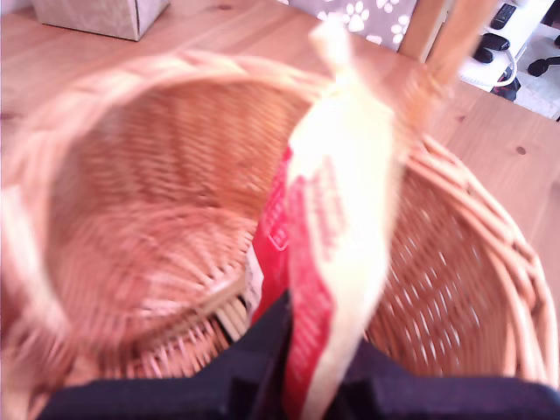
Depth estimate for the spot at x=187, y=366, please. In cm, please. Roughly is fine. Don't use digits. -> Twenty-one centimetres
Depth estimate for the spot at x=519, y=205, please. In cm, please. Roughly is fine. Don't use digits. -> Thirty-three centimetres
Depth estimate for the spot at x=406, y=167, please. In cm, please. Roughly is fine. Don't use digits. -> Eighteen centimetres
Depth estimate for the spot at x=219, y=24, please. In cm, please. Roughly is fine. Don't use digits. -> Forty-six centimetres
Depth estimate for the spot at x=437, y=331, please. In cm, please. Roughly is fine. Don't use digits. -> Nineteen centimetres
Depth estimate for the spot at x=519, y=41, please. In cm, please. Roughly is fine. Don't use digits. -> One hundred twenty-eight centimetres
